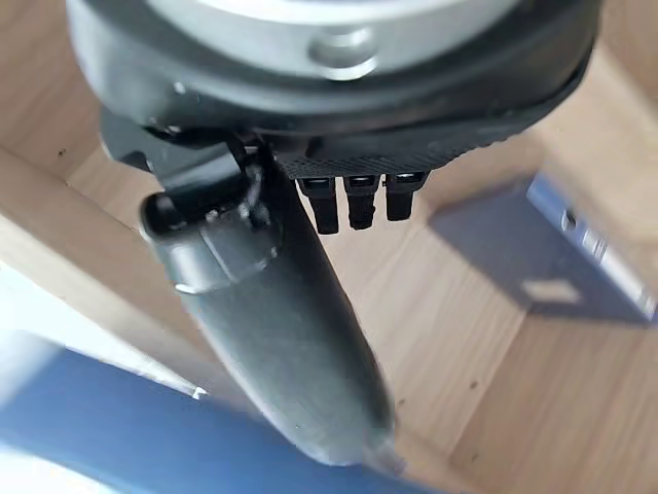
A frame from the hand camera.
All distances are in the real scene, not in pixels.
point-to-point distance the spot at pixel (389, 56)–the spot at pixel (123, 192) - 20 inches
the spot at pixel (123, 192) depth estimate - 18 inches
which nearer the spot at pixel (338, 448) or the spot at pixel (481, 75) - the spot at pixel (481, 75)
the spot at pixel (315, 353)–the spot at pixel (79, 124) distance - 20 inches
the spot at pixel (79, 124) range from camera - 16 inches
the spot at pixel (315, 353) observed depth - 3 inches
